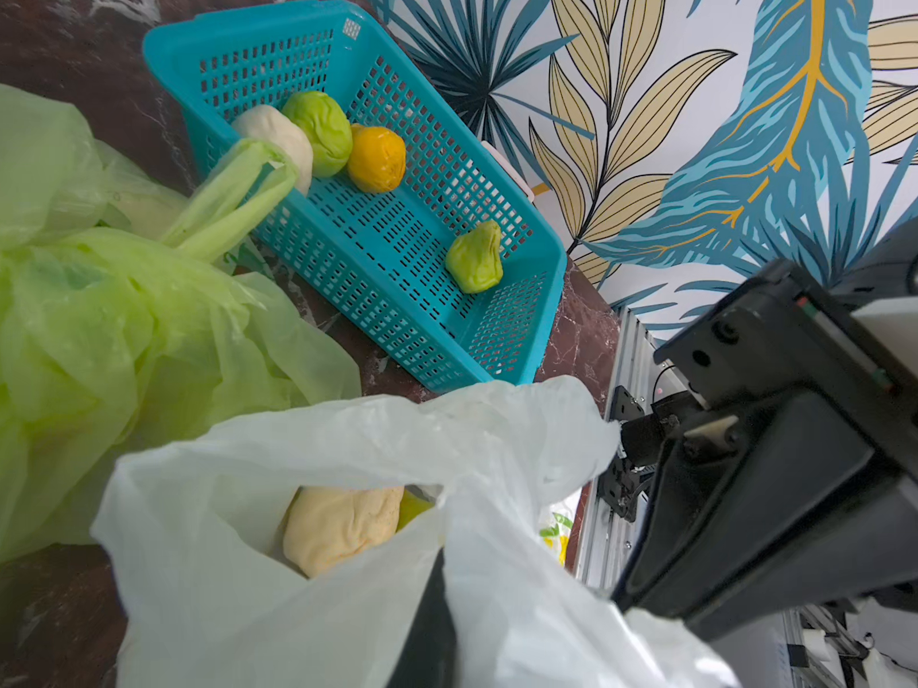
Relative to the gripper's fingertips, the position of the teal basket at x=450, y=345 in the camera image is higher.
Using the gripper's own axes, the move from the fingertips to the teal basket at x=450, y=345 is 1.5 cm to the left, 4.9 cm down and 20.4 cm forward.
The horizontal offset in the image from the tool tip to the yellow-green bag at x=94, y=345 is 14.5 cm to the left.
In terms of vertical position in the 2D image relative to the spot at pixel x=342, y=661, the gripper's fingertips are further up.
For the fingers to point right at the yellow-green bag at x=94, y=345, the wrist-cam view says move up.
